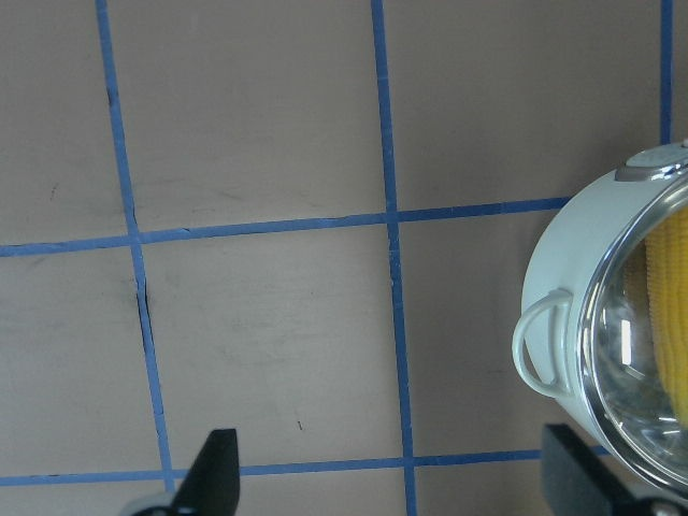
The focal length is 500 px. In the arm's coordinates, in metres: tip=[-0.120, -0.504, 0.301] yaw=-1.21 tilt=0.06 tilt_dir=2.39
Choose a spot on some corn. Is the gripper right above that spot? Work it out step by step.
Corn: at (668, 241)
Where the gripper would land: (378, 278)
Error right in the picture ≈ 0.206 m
Error up in the picture ≈ 0.042 m
Picture right, in the arm's axes = (cos(yaw), sin(yaw)) = (cos(-1.21), sin(-1.21)) = (0.353, -0.936)
Picture up, in the arm's axes = (-sin(yaw), cos(yaw)) = (0.936, 0.353)
Move = error right * picture right + error up * picture up = 0.206 * (0.353, -0.936) + 0.042 * (0.936, 0.353) = (0.112, -0.178) m
New position = tip + move = (-0.120, -0.504) + (0.112, -0.178) = (-0.008, -0.682) m
Length of the move = sqrt(0.112^2 + (-0.178)^2) = 0.210 m
Lined up (within 0.02 m)? 0.210 >= 0.02, so no
